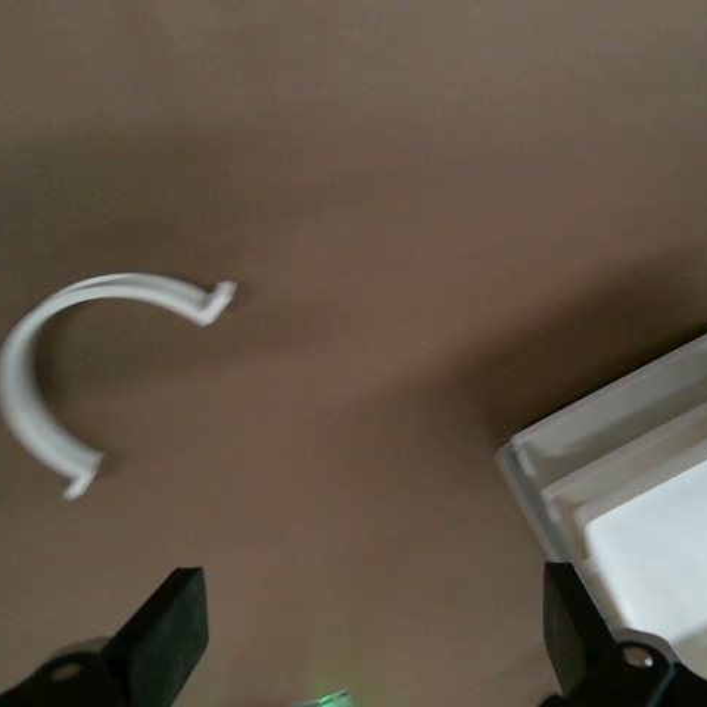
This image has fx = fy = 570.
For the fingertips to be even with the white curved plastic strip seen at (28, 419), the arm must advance 228 millimeters.
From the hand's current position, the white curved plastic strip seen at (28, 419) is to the left.
